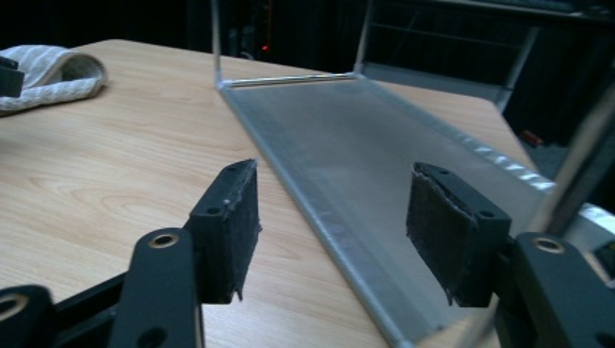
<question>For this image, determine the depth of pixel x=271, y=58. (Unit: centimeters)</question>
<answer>206.5</answer>
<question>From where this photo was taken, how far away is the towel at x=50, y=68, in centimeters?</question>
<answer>40.8</answer>
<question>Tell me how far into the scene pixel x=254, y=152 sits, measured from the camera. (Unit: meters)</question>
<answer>0.348</answer>
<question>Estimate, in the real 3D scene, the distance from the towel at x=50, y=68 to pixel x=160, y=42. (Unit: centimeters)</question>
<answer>125.9</answer>
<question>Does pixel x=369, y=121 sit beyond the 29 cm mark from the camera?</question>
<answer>Yes</answer>
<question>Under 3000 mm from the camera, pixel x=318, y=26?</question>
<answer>Yes</answer>
